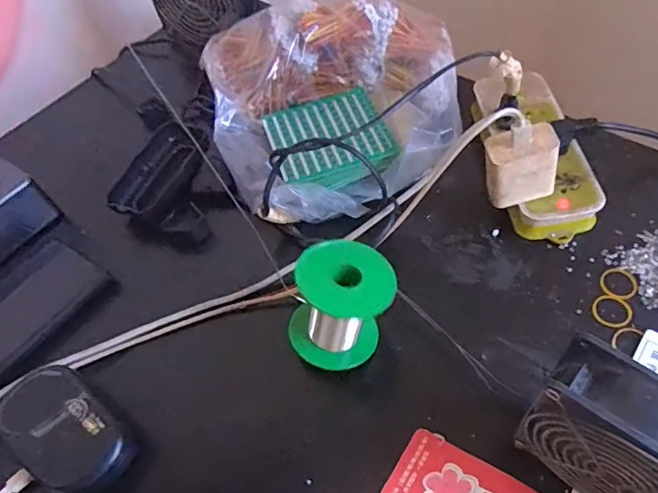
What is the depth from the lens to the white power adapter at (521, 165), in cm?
40.9
